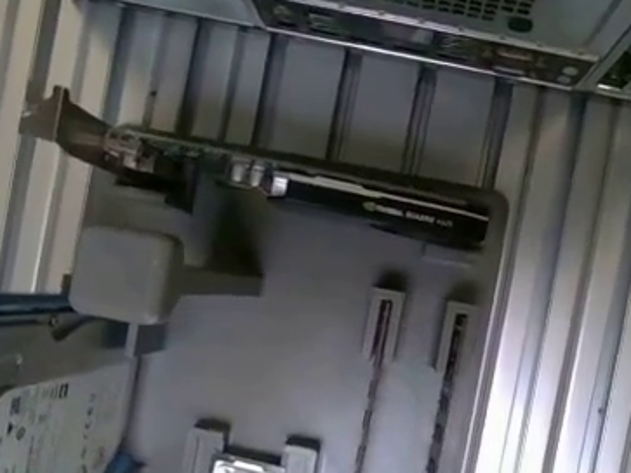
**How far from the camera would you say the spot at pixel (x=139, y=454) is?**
Approx. 35.3 cm.

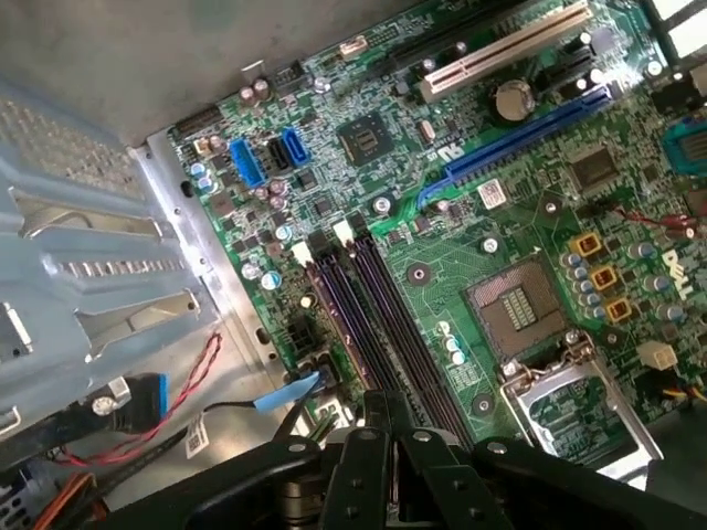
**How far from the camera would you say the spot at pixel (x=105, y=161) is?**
Approx. 18.0 cm.

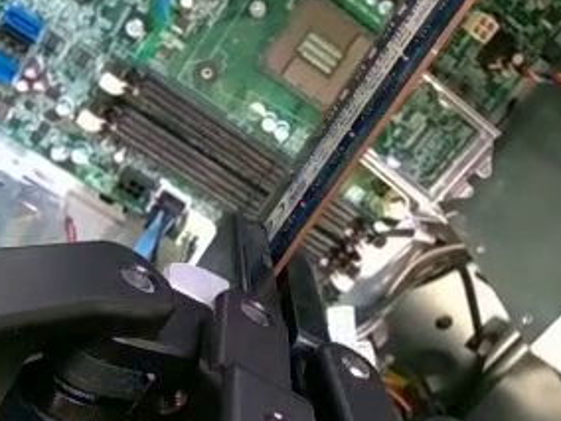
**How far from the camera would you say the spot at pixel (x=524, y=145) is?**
Approx. 36.2 cm.

